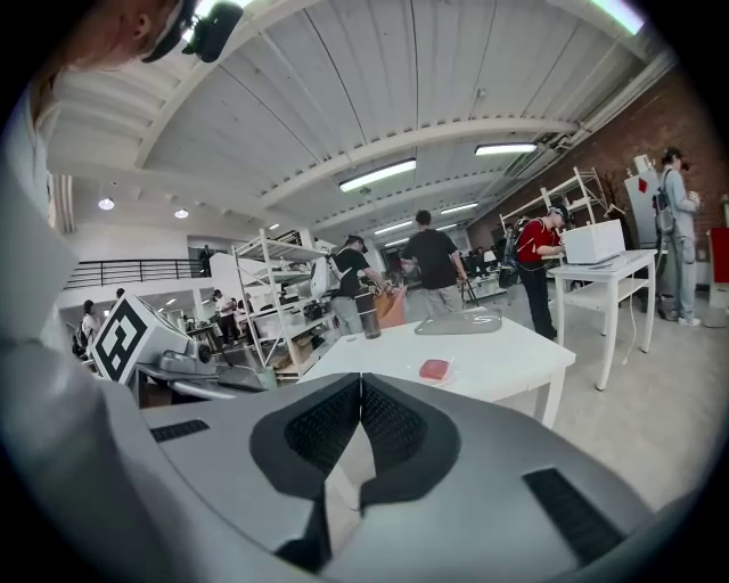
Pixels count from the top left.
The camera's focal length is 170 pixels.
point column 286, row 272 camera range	2.2m
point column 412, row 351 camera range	0.6m
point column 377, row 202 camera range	3.9m
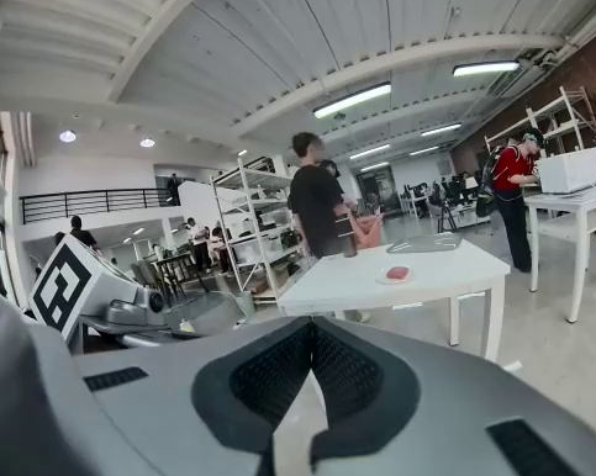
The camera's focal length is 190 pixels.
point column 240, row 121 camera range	2.7m
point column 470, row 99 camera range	2.4m
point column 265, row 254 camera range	2.3m
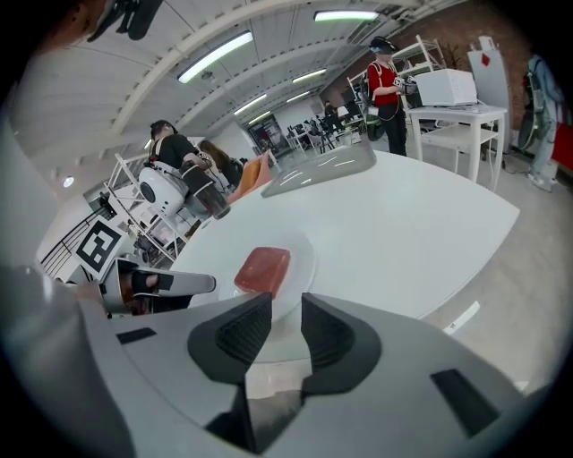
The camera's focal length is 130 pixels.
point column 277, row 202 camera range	0.4m
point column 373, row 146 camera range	2.4m
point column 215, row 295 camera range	0.2m
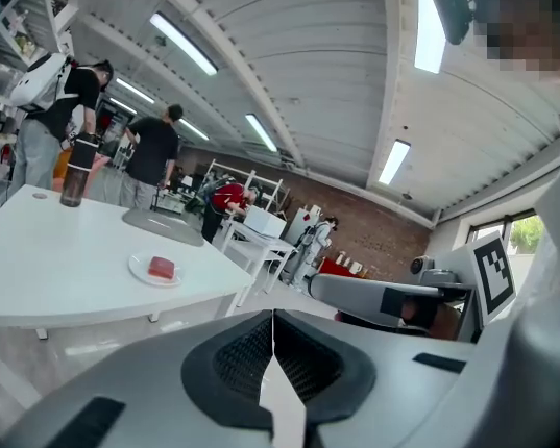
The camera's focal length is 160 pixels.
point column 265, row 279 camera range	2.5m
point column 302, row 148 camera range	3.7m
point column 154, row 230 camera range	0.5m
